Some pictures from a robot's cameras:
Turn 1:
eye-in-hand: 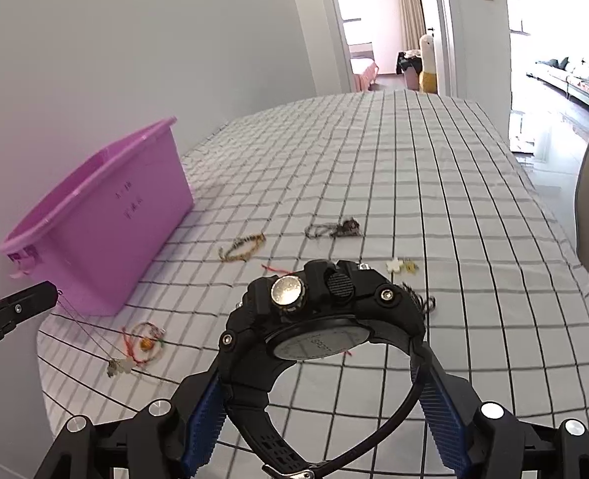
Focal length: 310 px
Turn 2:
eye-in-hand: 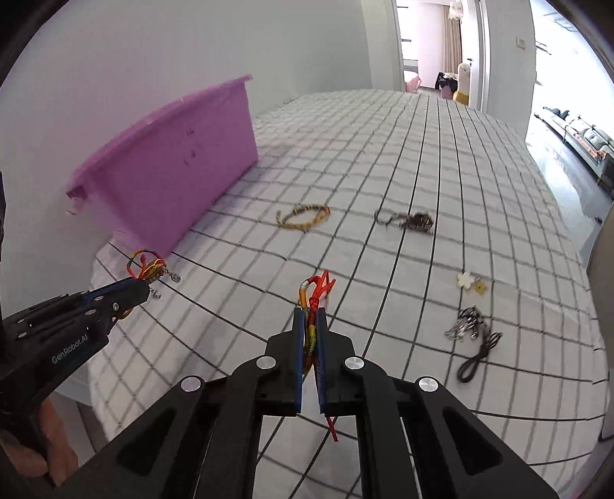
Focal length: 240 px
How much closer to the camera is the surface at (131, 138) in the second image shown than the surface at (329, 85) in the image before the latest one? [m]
1.879 m
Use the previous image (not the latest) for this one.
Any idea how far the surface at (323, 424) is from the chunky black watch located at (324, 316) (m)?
0.179 m
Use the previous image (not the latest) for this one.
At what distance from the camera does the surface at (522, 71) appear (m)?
4.104 m
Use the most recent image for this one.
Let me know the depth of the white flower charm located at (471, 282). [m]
0.202 m
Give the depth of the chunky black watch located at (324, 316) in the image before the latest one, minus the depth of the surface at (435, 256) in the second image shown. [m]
-0.145 m
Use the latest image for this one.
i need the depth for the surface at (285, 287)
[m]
0.243 m
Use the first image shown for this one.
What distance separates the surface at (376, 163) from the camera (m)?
0.554 m
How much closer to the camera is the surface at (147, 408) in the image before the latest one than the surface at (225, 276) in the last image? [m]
0.201 m
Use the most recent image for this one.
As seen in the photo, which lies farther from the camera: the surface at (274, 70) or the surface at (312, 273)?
the surface at (274, 70)
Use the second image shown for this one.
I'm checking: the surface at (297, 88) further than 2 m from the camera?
nope
